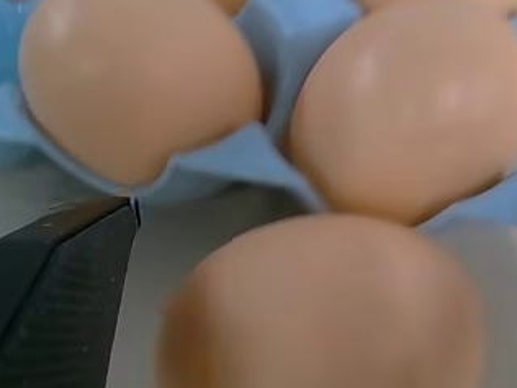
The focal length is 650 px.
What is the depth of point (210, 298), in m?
0.085
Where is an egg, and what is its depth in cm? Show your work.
Position in the image: (316, 347)
Edges: (156, 355), (481, 355)
Span in pixels = 481 - 156 = 325 px
Physical span ~ 4.4 cm
Distance = focal length * physical span / span in pixels = 650 * 4.4 / 325 = 8.8 cm
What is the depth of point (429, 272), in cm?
8.6
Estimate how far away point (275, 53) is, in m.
0.129
